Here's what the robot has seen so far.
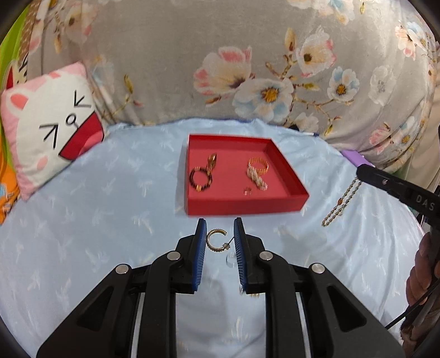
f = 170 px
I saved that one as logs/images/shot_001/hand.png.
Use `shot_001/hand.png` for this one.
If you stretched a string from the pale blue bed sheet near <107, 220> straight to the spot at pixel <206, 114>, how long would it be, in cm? 47.0
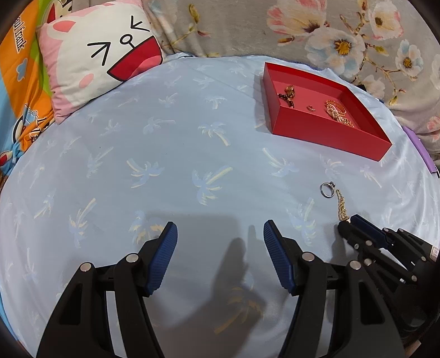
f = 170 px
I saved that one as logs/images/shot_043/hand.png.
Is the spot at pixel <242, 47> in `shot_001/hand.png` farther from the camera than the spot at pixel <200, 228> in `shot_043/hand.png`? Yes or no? yes
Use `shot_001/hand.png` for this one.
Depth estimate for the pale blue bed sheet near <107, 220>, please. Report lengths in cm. 26.3
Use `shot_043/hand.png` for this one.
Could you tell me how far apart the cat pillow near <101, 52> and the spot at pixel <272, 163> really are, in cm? 44.4
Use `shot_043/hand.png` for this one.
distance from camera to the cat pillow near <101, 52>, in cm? 24.8
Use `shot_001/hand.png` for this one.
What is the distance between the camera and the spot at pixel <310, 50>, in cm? 38.8
